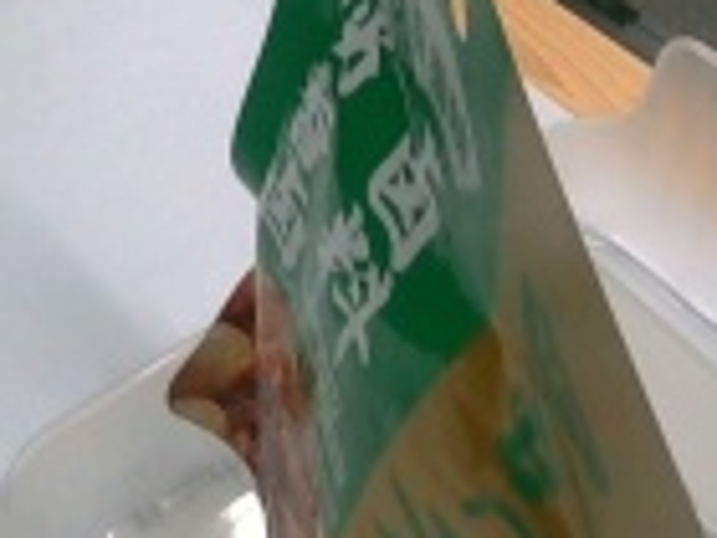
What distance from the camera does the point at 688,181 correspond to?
1.145 ft

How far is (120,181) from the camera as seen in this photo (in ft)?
1.37

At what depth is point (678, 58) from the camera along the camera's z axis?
1.079 ft

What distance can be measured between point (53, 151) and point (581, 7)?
116.4 cm

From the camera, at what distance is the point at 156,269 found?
0.39m

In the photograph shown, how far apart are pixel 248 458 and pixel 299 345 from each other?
0.372ft

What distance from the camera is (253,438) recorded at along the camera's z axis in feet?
1.08

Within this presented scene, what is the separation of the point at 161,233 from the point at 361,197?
229 millimetres

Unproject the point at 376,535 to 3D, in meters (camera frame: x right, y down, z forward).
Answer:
(0.003, 0.045, 0.195)

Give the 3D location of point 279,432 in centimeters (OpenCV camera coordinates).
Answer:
(-1.8, 3.7, 25.7)

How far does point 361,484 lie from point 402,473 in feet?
0.06

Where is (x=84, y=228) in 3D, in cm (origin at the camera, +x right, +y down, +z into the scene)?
(-9.8, -1.5, 40.4)

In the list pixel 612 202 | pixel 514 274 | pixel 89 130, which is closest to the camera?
pixel 514 274

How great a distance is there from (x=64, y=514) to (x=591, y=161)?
197 mm

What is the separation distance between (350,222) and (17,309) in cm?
22.5

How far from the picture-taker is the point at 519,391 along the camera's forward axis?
145mm

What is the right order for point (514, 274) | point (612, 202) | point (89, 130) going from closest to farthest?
point (514, 274), point (612, 202), point (89, 130)

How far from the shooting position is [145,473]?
12.87 inches

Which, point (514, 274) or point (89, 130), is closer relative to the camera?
point (514, 274)

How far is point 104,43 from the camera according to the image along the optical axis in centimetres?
46.6

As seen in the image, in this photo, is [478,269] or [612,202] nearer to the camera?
[478,269]

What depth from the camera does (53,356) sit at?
1.215 feet
